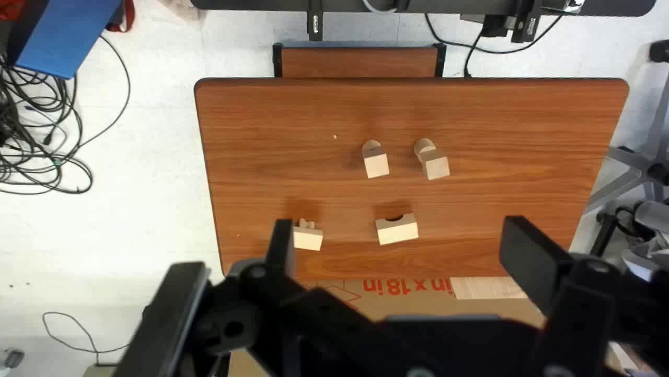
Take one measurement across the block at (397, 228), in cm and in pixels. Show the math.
True span ≈ 6.2 cm
Edges: (377, 232), (416, 225)
Span in pixels = sqrt((416 - 377)^2 + (232 - 225)^2) = 40 px
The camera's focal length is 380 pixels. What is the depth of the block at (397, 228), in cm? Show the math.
Distance from the camera = focal length * true span / span in pixels = 380 * 6.2 / 40 = 58.9 cm
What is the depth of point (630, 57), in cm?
119.6
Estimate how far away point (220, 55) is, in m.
1.193
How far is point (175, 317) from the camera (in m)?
0.093
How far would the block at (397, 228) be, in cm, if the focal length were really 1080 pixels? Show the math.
Distance from the camera = focal length * true span / span in pixels = 1080 * 6.2 / 40 = 167.4 cm
